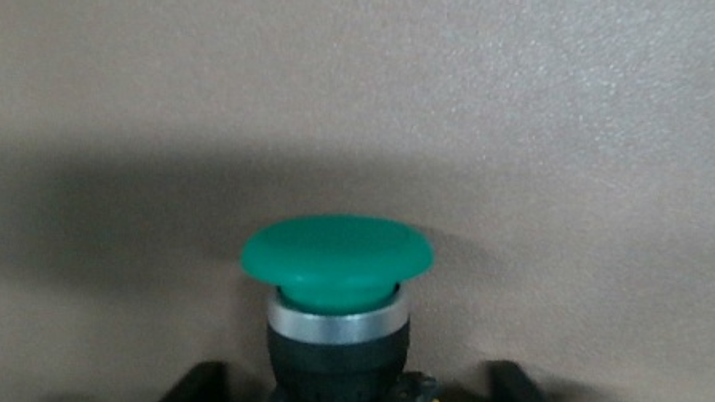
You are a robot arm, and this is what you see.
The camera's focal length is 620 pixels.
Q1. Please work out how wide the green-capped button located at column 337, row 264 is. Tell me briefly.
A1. Close to 3.6cm.

